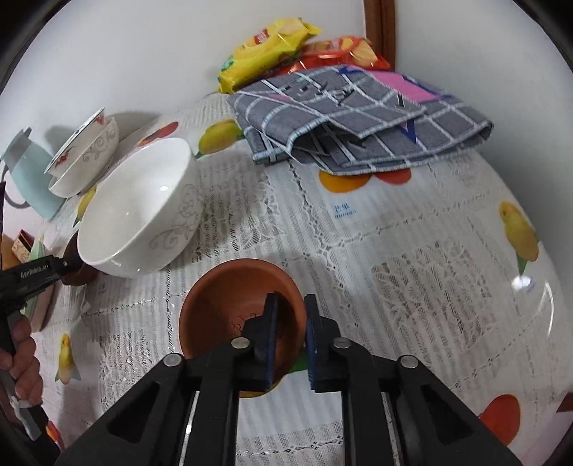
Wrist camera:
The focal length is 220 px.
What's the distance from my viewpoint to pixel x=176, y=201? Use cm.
11.5 cm.
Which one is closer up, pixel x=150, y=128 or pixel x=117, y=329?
Pixel x=117, y=329.
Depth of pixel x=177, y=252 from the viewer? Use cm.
13.5 cm.
